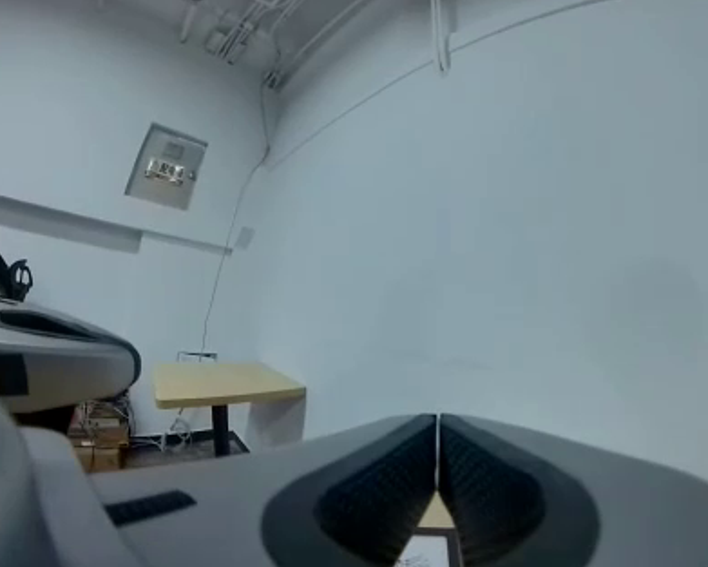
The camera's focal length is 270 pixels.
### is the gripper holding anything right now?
no, its jaws look closed with nothing held between them.

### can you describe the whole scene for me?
it's a plain room with pale walls, and a small light wood-topped table stands near the corner with cables and brown boxes close by. a recessed panel is set into the wall on the left, and pipes or conduits run along the ceiling. grey gripper jaws with black textured pads fill the bottom of the view, and part of another grey and black device shows at the left.

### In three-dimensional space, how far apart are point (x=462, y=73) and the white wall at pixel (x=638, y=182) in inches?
I get 25.2 inches.

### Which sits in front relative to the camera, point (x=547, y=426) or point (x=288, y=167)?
Point (x=547, y=426) is nearer.

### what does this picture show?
a gripper's view of a pale-walled room with a small wooden-topped table in the corner and some cables and boxes beside it.

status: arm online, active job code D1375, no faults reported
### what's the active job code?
the active job code is D1375.

